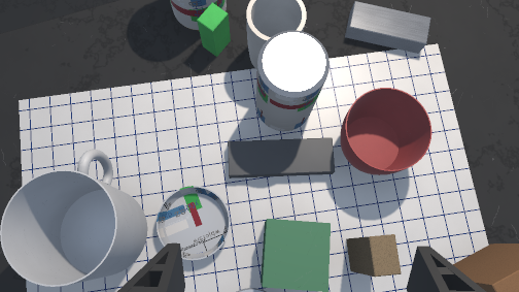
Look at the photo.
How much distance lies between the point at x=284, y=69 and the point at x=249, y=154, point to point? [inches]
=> 5
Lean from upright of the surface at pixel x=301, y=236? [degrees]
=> 90
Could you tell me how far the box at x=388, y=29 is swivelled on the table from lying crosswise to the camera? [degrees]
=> 13
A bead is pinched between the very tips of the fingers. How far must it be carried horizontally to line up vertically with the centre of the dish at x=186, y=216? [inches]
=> 3
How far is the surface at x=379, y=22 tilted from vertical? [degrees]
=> 90
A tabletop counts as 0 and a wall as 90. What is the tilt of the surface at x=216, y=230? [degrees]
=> 1
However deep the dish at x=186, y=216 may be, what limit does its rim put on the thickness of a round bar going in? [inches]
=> 3
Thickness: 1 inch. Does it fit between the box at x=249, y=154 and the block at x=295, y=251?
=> yes
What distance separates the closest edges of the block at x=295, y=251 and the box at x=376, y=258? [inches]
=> 1
